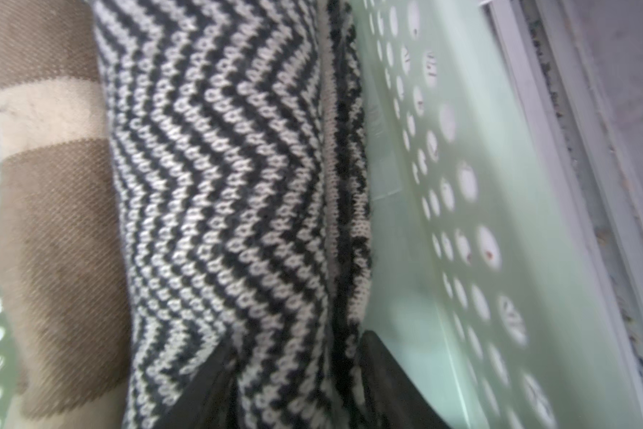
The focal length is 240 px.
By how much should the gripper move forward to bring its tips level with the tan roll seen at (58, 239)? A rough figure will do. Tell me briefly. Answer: Still 3 cm.
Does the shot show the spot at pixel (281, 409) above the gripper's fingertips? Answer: No.
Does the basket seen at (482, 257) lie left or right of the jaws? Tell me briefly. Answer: Pretty sure it's right.
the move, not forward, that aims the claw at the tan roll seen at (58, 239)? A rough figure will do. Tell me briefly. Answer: Move the gripper 12 cm left and 2 cm up.
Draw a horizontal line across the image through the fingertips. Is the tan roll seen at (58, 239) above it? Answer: Yes.
